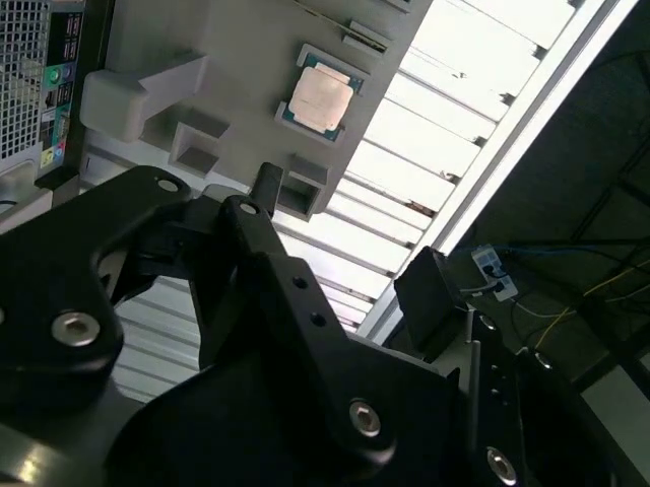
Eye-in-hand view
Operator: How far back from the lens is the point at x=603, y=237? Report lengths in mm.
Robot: roughly 1297 millimeters
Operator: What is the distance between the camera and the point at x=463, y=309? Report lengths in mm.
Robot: roughly 120 millimeters
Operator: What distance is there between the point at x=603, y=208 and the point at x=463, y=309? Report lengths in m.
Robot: roughly 1.418 meters
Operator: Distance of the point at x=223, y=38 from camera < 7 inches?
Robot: no
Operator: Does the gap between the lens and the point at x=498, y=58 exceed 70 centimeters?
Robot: no
